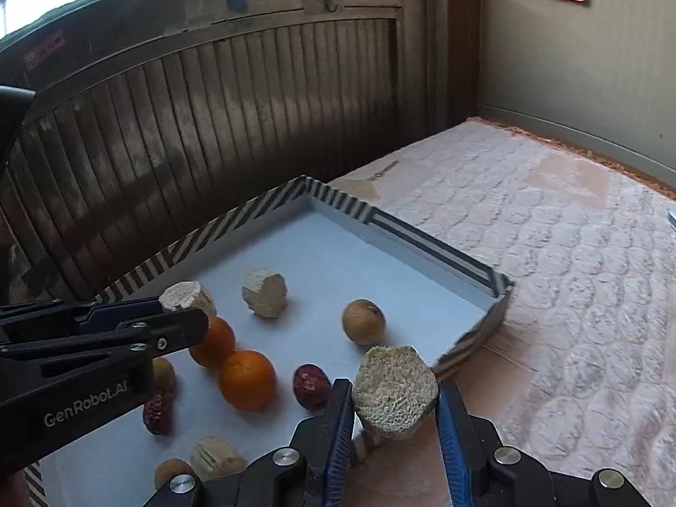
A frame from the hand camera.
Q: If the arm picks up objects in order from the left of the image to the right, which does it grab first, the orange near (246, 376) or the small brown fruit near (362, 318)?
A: The orange.
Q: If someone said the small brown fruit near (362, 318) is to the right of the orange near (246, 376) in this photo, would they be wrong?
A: No.
